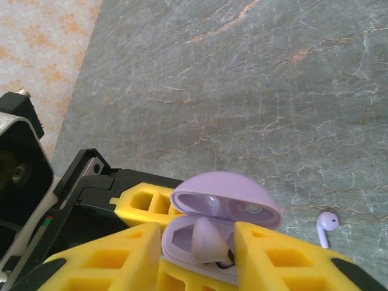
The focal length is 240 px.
the case near (177,233) z distance from camera: 4 in
the lid near (225,197) range from camera: 4 in
nearer to lens (the earbud near (209,239) / the table near (242,73)): the earbud
